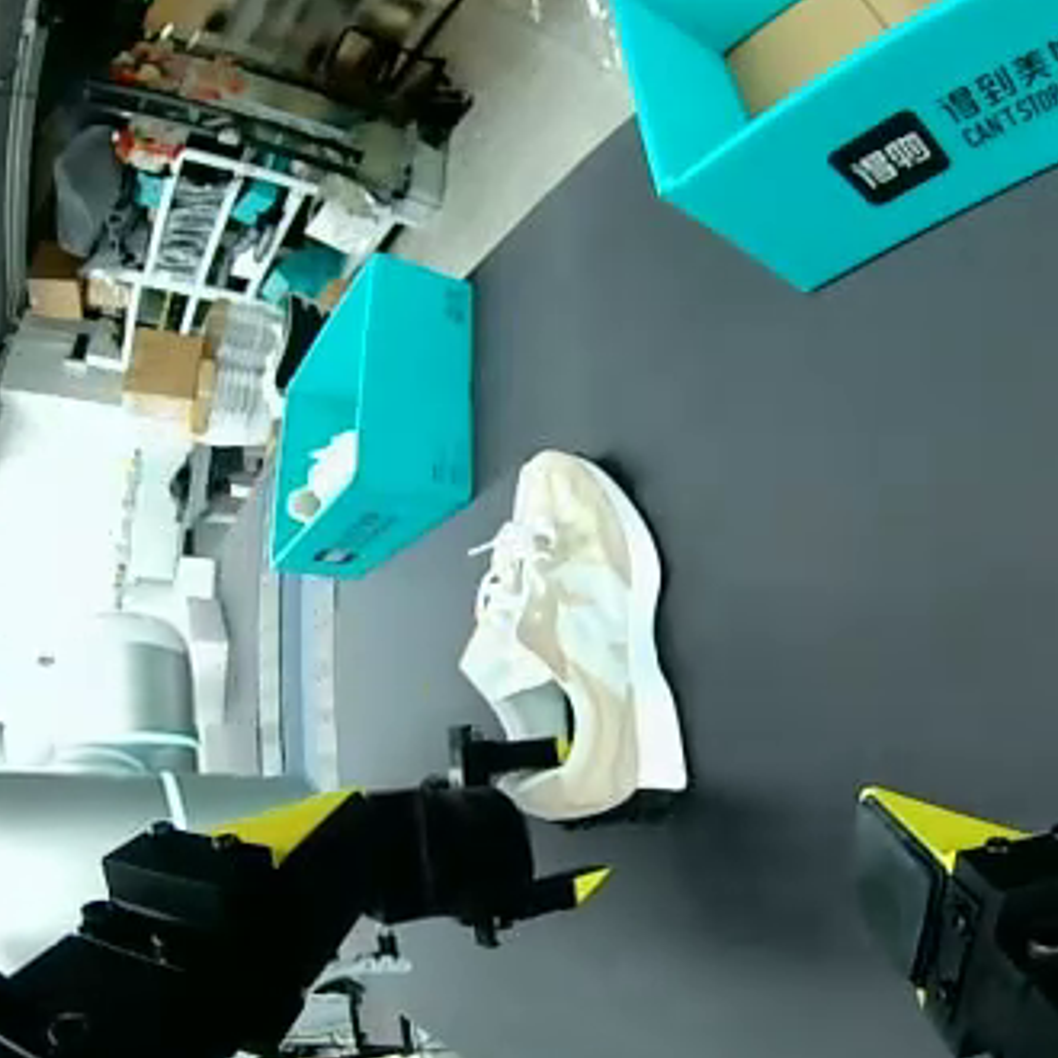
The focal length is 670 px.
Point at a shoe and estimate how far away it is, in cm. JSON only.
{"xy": [588, 613], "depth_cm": 45.0}
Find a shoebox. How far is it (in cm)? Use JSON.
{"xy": [924, 123], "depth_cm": 26.6}
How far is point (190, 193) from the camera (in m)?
2.660
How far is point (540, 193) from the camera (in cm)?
231.3
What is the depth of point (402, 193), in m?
2.935
